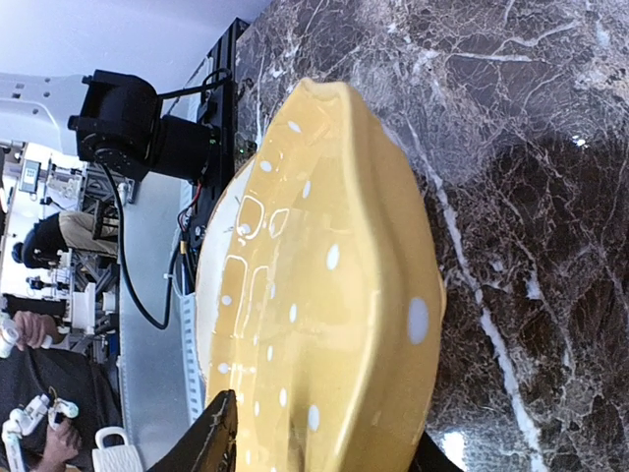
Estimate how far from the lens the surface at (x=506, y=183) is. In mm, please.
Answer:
129 millimetres.
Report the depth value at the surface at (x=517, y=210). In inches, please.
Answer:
4.9 inches.
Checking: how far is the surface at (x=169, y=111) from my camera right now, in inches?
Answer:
19.8 inches.
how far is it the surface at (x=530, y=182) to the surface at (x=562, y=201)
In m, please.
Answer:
0.017 metres.
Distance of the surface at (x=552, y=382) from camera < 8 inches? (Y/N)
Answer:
Y.
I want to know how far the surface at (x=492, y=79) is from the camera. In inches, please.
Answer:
5.4 inches.
